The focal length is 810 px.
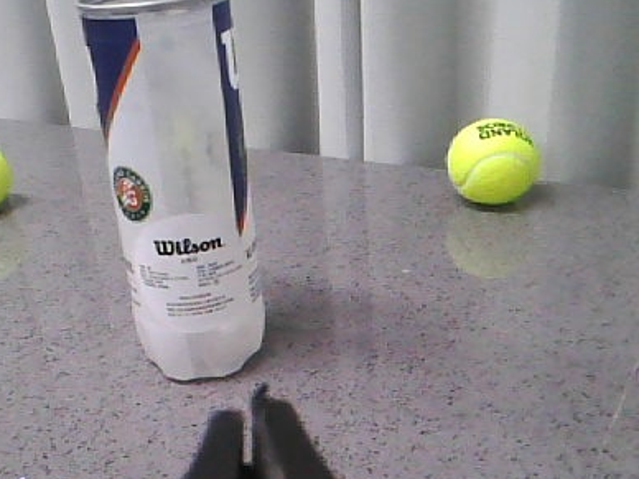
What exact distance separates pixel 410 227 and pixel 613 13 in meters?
0.221

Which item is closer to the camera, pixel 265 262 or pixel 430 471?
pixel 430 471

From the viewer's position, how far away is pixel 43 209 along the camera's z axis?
0.711m

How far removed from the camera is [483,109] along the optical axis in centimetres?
71.8

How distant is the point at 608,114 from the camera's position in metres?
0.679

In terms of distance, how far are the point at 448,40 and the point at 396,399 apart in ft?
1.269

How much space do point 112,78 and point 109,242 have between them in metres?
0.288

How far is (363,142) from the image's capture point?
0.774m

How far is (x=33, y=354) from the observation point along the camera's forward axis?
0.487m

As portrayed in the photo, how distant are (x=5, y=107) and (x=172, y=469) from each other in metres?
0.753

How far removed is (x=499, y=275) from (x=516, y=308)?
4.6 cm

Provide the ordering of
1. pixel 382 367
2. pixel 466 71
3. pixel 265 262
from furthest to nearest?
pixel 466 71
pixel 265 262
pixel 382 367

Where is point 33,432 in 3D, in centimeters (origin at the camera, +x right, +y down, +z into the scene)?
(-15.1, 10.2, 41.7)

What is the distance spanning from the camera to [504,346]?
18.61 inches

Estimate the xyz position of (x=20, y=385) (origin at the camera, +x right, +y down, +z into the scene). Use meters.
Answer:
(-0.173, 0.085, 0.456)

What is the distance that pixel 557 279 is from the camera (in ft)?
1.784

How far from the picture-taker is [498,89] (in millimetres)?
698

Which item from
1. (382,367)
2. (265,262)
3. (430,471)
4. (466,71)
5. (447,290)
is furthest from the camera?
(466,71)

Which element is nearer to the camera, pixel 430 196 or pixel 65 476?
pixel 65 476

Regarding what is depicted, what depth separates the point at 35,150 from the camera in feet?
2.869

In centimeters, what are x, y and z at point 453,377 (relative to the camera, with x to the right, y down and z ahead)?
(7.2, 7.5, 44.8)

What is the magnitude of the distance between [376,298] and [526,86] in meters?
0.255
